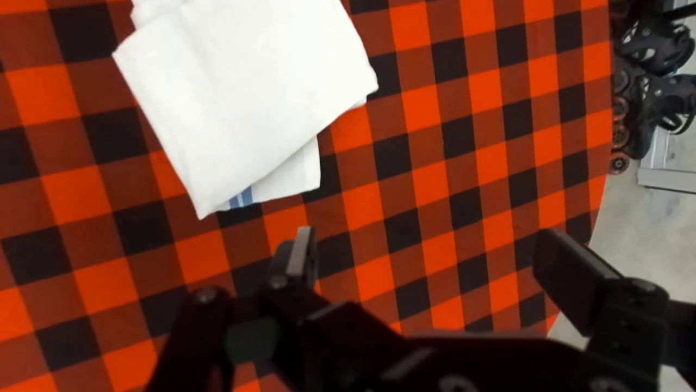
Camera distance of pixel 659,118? Approx. 1489 mm
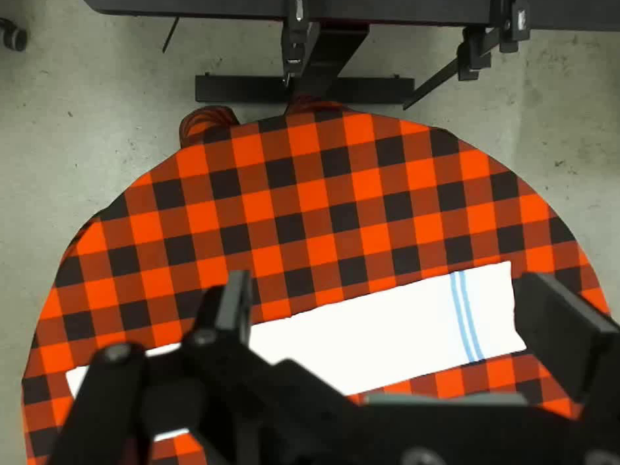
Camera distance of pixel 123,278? Approx. 711 mm
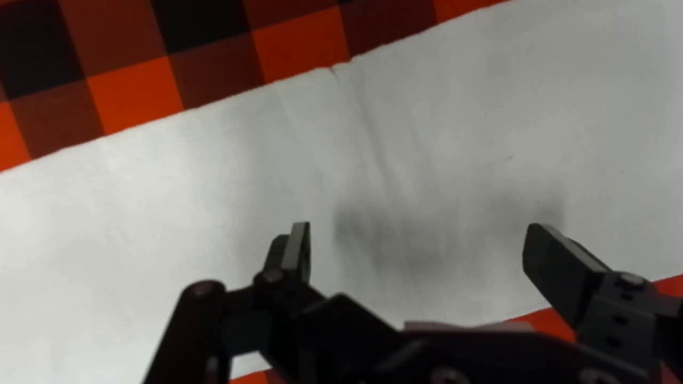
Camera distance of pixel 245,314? Approx. 111 mm
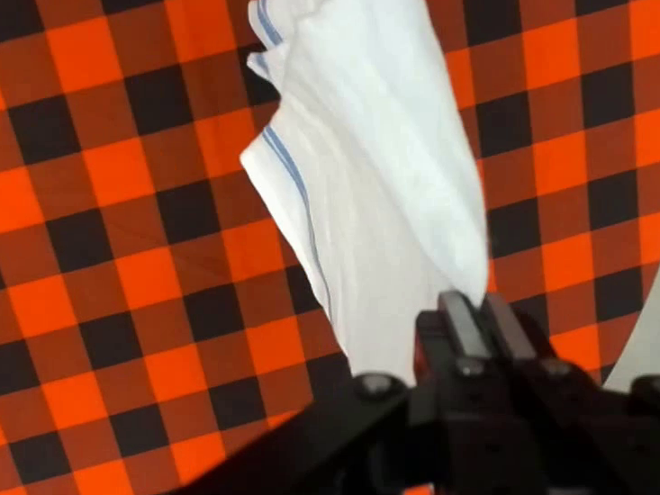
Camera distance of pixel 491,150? Approx. 496 mm
